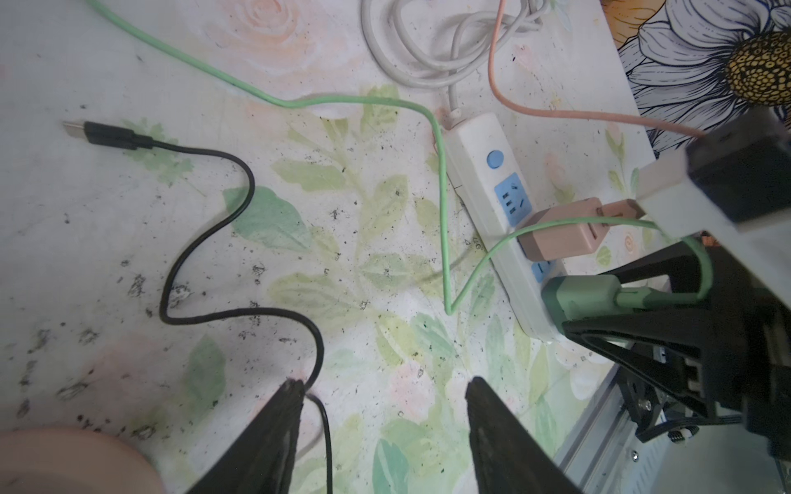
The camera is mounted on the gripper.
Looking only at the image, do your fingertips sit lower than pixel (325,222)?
yes
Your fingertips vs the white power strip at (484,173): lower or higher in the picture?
lower
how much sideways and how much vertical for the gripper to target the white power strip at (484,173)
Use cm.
8 cm right, then 3 cm up
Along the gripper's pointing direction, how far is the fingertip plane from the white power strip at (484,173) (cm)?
around 15 cm
